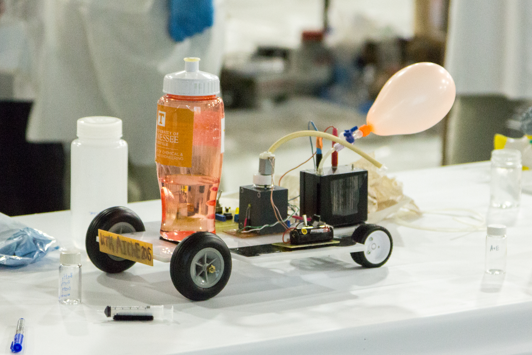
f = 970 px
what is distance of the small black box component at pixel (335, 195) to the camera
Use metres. 1.26 m
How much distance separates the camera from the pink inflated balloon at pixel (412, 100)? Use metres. 1.25 m
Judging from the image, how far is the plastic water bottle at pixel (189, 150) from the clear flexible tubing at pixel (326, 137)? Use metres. 0.18 m
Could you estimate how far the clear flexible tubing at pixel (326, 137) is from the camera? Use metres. 1.23 m
